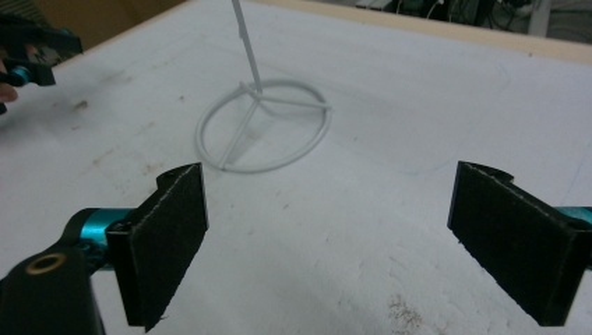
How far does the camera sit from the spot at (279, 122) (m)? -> 0.298 metres.
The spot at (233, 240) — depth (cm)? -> 21.9 centimetres.
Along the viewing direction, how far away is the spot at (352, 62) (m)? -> 0.345 metres.
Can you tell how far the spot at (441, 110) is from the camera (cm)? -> 27.0 centimetres.
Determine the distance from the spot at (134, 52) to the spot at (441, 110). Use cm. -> 48.4 centimetres.
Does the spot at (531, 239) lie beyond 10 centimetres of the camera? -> No.
